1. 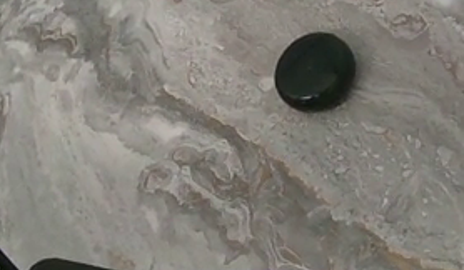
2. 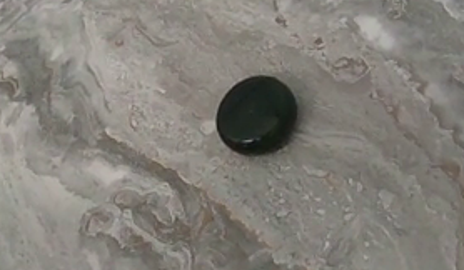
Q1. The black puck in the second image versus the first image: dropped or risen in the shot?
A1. dropped

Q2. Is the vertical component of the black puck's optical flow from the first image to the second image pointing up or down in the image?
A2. down

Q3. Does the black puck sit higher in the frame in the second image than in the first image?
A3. no

